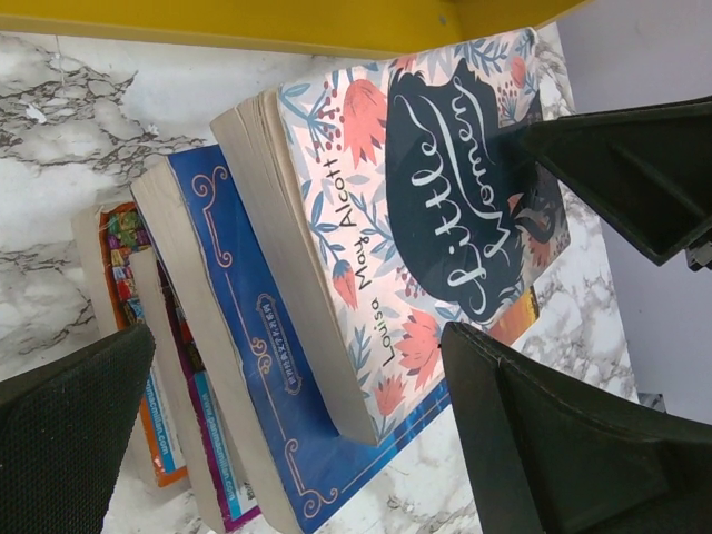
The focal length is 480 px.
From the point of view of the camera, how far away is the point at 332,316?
0.160 m

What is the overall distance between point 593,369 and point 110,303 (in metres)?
0.562

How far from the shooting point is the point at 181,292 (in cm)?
16.8

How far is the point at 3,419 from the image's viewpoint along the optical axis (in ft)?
0.242

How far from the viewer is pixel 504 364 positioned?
108 mm

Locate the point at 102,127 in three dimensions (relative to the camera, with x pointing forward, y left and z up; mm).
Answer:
(232, 127, 70)

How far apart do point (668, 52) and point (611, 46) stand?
67 mm

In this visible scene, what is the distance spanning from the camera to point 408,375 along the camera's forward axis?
7.36 inches

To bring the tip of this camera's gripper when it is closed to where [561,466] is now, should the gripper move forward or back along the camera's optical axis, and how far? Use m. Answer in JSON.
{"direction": "back", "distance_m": 0.066}

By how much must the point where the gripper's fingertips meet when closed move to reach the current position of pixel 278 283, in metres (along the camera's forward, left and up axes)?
(0.021, 0.009, 0.015)

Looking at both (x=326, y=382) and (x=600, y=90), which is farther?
(x=600, y=90)

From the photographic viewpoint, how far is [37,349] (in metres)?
0.200

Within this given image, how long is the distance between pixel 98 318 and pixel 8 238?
51mm

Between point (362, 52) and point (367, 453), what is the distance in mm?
293

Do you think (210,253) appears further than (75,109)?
No

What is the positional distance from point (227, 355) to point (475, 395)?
0.083 metres

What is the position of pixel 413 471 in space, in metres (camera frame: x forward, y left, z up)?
(0.355, -0.041, -0.150)

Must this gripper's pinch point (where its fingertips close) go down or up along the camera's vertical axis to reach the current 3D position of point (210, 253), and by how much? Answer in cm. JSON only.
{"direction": "up", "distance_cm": 2.5}

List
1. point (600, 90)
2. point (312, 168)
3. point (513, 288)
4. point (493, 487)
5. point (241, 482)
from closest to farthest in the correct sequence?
point (493, 487) < point (312, 168) < point (241, 482) < point (513, 288) < point (600, 90)

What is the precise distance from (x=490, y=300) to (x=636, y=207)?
72 millimetres

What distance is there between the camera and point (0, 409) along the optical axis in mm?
76

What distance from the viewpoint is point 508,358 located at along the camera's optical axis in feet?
0.364

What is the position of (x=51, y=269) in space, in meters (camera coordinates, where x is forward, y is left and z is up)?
(0.208, 0.138, -0.001)

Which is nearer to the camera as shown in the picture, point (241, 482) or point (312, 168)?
point (312, 168)

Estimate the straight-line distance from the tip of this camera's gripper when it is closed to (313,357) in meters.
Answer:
0.031

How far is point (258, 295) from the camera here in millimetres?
165

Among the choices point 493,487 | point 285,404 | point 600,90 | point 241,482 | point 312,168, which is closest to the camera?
point 493,487
